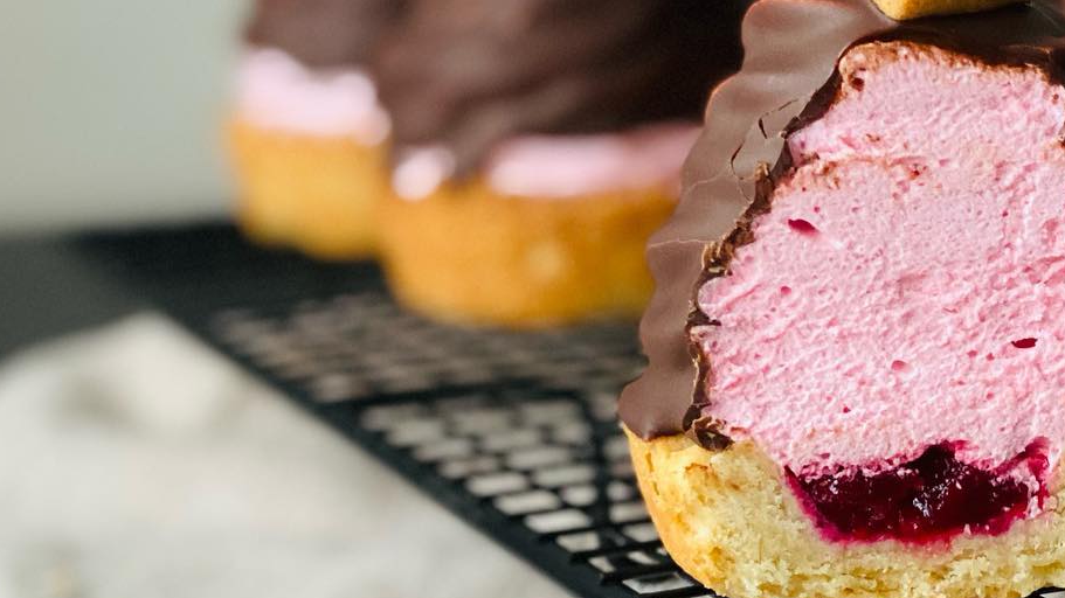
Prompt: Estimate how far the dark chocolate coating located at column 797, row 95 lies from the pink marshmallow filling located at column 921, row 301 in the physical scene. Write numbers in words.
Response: One inch.

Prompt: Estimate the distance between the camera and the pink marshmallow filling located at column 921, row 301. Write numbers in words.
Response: Sixteen inches.

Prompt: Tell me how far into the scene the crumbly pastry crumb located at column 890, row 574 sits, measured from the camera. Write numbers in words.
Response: Seventeen inches.

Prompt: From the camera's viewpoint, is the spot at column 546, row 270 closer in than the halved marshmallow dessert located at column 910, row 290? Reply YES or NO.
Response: NO.

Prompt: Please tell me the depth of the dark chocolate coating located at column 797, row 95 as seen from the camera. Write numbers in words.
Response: Sixteen inches.

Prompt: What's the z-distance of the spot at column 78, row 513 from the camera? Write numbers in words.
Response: Twenty-three inches.

